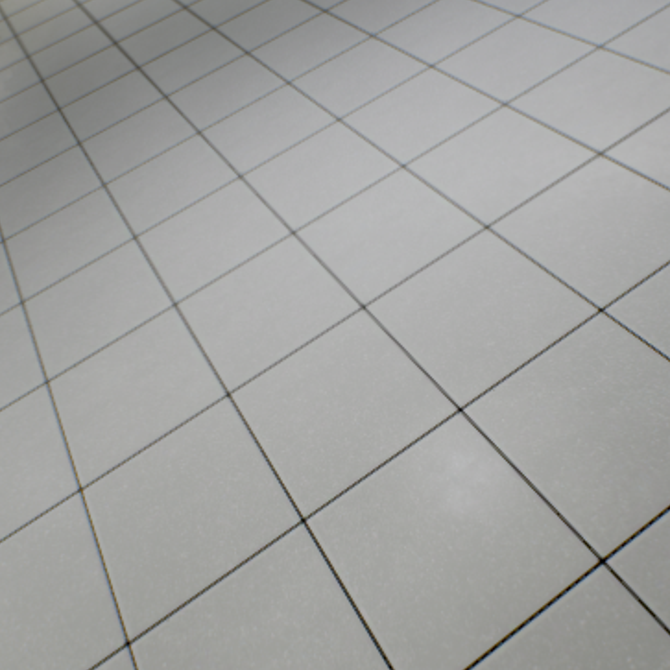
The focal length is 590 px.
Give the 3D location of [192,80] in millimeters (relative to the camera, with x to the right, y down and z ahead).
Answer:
(-746, -1350, 3248)

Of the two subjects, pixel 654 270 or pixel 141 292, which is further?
pixel 141 292

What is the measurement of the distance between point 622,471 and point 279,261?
1.32 metres

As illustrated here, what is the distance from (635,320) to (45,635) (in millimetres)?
1744

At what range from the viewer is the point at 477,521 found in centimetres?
136

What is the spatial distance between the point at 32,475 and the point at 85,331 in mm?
565

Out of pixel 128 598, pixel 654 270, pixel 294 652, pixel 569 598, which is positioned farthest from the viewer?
pixel 654 270

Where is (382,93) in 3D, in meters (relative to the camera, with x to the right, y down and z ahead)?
(0.22, -1.07, 2.66)

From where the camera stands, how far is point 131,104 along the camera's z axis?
3262 mm

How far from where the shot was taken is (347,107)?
2.66 meters

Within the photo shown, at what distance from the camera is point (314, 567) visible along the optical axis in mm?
1407

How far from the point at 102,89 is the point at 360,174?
197 centimetres

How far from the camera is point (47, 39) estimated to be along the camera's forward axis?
4.24m

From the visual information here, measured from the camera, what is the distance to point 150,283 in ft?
7.43

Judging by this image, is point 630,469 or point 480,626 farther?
point 630,469

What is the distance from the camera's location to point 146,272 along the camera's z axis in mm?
2313

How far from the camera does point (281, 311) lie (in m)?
1.98

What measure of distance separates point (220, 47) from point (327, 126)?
123cm

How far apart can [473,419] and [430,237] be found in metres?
0.73

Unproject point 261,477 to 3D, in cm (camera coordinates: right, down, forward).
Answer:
(-20, 39, 161)

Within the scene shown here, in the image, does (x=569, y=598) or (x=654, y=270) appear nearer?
(x=569, y=598)

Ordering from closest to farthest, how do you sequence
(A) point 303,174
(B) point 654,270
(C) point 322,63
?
(B) point 654,270, (A) point 303,174, (C) point 322,63

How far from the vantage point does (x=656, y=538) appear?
48.4 inches
